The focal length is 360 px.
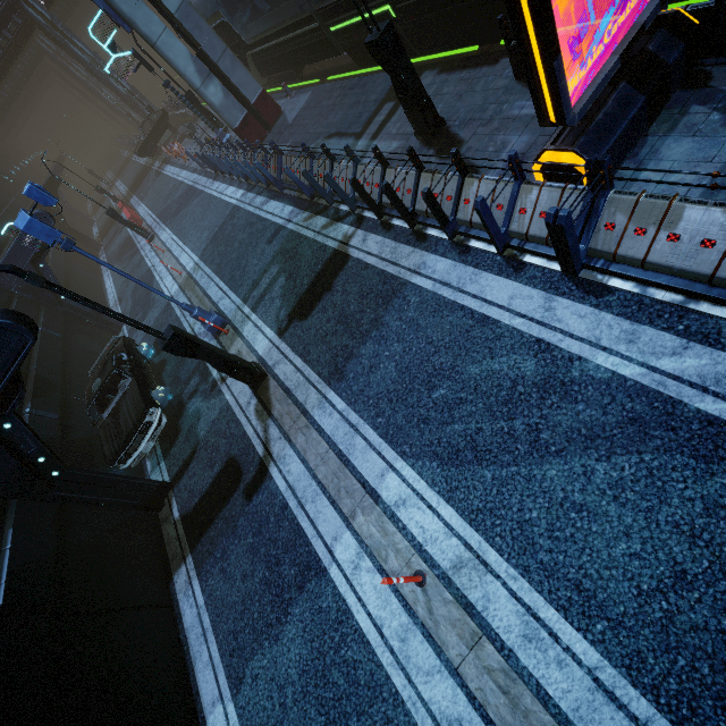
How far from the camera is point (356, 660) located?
523 centimetres

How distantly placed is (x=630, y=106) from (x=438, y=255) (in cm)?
350

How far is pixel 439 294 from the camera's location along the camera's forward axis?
696cm

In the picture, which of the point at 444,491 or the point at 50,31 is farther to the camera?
the point at 50,31

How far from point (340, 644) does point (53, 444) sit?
902cm

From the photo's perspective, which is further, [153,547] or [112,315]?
[153,547]

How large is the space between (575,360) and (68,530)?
1053cm

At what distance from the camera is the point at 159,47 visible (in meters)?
13.3

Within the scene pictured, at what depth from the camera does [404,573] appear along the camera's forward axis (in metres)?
5.29

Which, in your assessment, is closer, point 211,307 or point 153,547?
point 153,547

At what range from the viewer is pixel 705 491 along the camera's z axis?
3.81m

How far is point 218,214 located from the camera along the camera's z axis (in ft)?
53.6

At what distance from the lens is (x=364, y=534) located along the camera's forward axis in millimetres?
5898

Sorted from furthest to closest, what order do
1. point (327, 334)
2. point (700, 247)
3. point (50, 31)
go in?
point (50, 31), point (327, 334), point (700, 247)

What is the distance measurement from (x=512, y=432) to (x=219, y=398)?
794cm

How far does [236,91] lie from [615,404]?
703 inches

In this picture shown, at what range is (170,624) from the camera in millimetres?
7574

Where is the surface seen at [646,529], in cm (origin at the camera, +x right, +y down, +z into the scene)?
(309, 181, 396)

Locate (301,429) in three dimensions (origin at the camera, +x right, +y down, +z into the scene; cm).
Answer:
(-132, 141, 774)

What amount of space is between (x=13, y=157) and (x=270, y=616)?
2618 inches

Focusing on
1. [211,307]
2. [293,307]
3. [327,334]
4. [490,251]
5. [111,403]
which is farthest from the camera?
[211,307]

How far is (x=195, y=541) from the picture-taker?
8.38 m

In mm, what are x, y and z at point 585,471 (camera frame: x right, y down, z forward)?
(2756, 1339, 4488)
